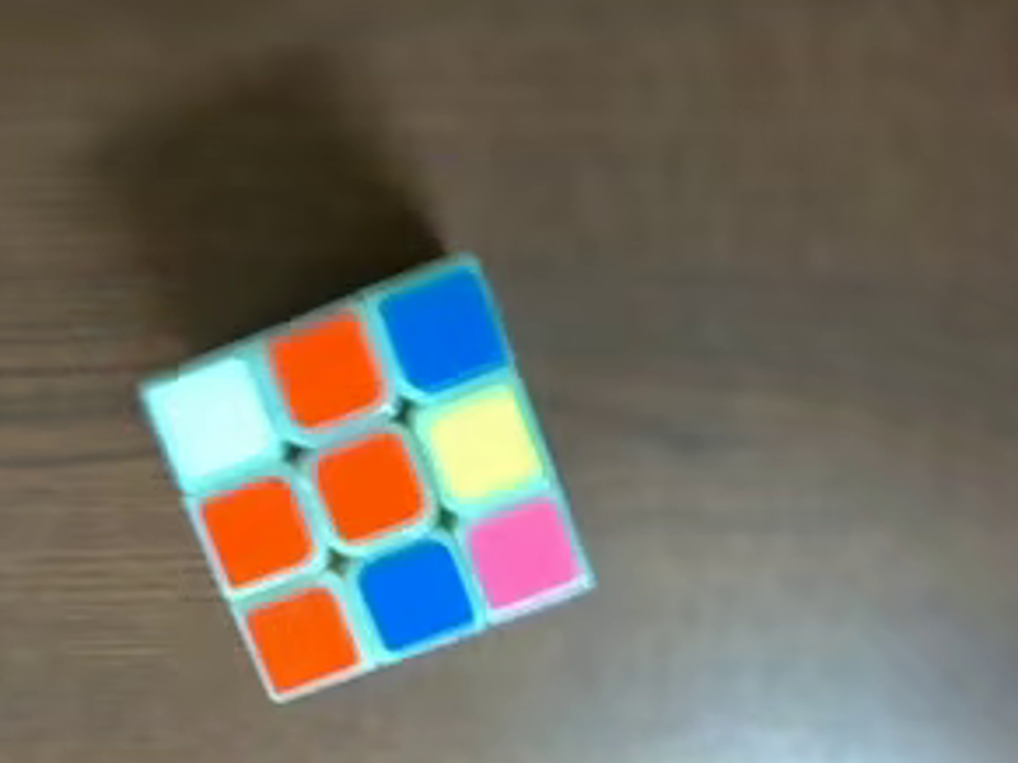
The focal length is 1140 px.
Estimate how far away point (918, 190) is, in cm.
22.7
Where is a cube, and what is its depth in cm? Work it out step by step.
Position in the image: (351, 435)
Edge pixels: (306, 320), (432, 650)
Size in the image = √((432 - 306)² + (650 - 320)²) = 353 px
Actual size ≈ 5.6 cm
Distance from the camera = focal length · actual size / size in the image = 1140 · 5.6 / 353 = 18.1 cm
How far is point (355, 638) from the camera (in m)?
0.18
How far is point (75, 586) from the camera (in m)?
0.24
